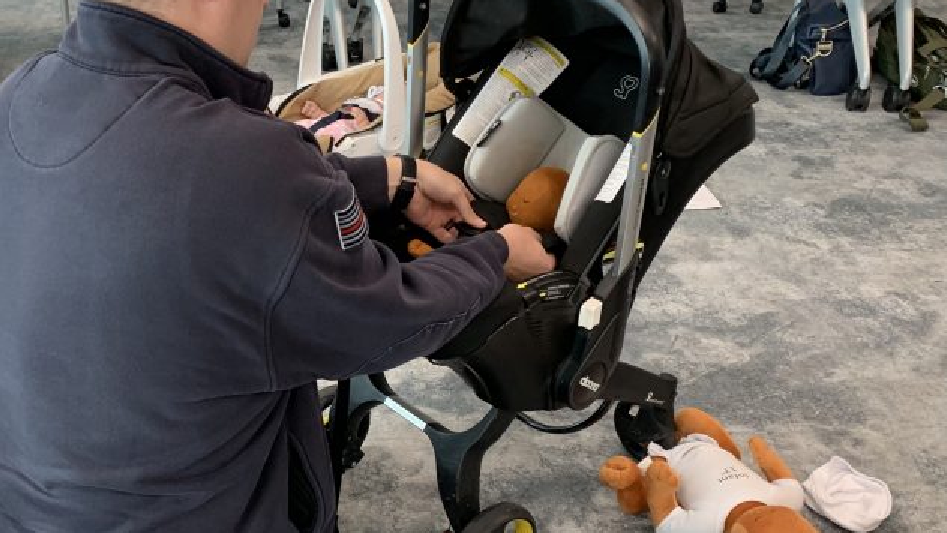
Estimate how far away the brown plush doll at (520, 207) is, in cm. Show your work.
Edge pixels: (407, 252), (563, 246)
Actual span ≈ 26.7 cm
Span in the image = sqrt((563 - 407)^2 + (252 - 246)^2) = 156 px
Focal length ≈ 1110 px
Distance = focal length * actual span / span in the image = 1110 * 26.7 / 156 = 190.0 cm
